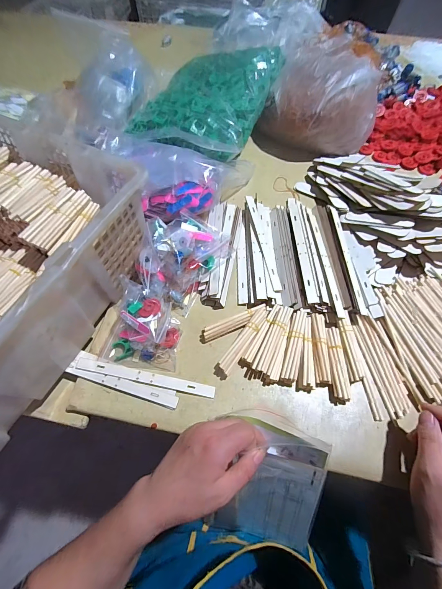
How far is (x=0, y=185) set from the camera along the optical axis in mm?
421

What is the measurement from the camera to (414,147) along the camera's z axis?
24.73 inches

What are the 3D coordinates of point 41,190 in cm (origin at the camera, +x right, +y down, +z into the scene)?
(-25.9, -15.0, 41.0)

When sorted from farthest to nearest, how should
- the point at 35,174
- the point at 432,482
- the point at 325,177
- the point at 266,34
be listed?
1. the point at 266,34
2. the point at 325,177
3. the point at 35,174
4. the point at 432,482

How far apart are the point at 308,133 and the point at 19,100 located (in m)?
0.619

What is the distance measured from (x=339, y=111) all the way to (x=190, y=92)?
0.954 ft

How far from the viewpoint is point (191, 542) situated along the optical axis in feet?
1.347

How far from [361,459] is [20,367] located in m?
0.419

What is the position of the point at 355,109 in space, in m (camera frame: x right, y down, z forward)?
(0.262, -0.361, 0.552)

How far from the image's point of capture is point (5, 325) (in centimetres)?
25.7

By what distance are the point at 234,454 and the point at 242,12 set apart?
1101mm

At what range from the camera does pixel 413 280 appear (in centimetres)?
46.1

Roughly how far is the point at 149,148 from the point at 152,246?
0.619 ft

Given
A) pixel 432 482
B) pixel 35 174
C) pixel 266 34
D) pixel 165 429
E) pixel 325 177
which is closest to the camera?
pixel 432 482

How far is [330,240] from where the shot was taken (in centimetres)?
47.8

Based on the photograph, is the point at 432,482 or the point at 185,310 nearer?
the point at 432,482

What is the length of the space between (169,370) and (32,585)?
251mm

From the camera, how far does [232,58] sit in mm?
591

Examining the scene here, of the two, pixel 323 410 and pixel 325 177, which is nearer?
pixel 323 410

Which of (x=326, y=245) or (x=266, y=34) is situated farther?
(x=266, y=34)

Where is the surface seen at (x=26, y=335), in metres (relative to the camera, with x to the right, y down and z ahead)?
(-0.199, 0.042, 0.290)

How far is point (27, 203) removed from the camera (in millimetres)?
397

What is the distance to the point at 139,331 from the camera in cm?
39.0
